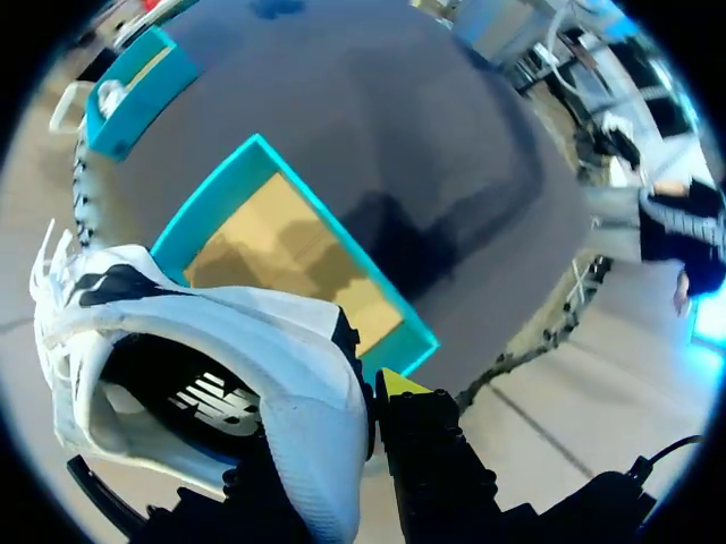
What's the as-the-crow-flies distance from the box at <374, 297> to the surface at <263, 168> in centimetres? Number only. 29.1
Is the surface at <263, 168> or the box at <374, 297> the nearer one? surface at <263, 168>
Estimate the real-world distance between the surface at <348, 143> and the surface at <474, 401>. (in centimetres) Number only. 149.6
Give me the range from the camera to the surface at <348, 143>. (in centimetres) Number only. 39.3
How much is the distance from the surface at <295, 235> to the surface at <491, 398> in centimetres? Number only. 136.1
